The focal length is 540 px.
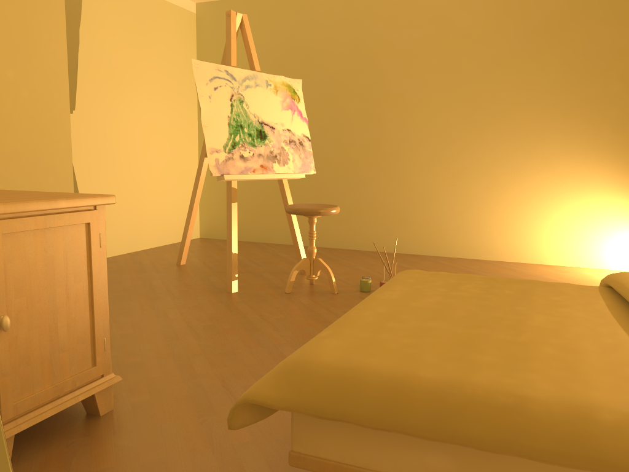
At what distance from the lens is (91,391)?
1710mm

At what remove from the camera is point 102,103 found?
4.45 meters

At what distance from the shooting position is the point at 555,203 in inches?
175

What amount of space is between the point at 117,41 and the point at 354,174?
2340 millimetres

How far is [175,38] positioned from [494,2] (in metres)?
2.92

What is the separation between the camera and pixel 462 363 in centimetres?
112

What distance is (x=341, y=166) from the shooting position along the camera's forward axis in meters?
5.13

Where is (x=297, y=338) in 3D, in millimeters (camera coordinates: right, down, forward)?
(-80, 485, 2585)

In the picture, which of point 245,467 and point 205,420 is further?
point 205,420

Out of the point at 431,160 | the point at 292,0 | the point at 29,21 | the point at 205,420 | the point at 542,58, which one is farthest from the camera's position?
the point at 292,0

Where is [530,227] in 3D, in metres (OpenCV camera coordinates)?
(1.80, -0.07, 4.55)

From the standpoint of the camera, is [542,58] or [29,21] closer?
[29,21]

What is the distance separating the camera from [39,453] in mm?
1554

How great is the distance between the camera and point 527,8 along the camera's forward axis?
4.36m

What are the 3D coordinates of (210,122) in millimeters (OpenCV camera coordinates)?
(-640, -701, 3369)

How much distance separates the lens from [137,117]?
191 inches

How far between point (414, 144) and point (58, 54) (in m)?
3.19

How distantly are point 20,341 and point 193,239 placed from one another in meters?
4.27

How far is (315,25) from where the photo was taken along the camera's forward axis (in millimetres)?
5058

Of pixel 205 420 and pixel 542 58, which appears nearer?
pixel 205 420

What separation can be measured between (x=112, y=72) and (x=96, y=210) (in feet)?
10.7

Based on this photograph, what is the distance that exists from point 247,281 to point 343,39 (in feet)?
8.30

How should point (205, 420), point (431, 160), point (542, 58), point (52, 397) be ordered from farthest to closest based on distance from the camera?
point (431, 160)
point (542, 58)
point (205, 420)
point (52, 397)
